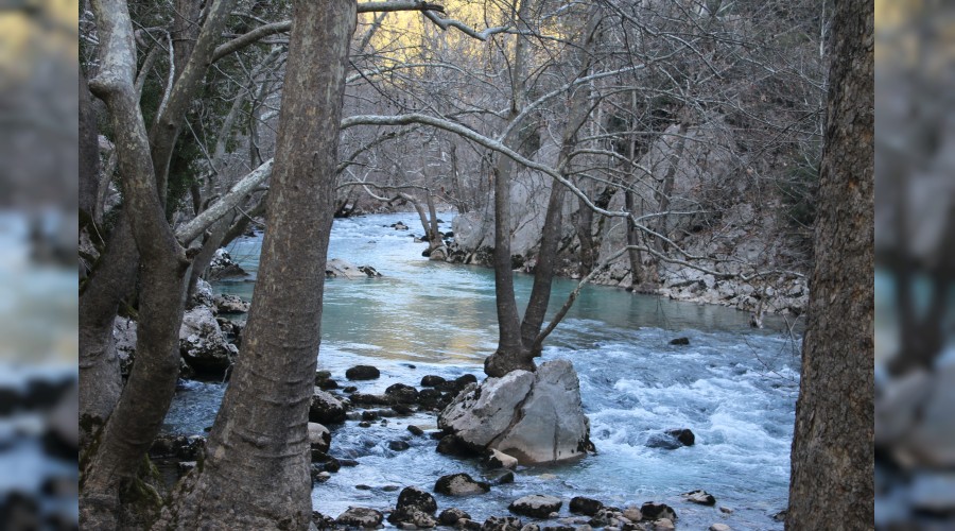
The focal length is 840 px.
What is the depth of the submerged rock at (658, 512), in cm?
877.3
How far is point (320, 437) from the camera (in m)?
10.52
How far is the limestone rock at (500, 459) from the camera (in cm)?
1050.8
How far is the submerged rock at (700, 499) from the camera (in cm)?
946.5
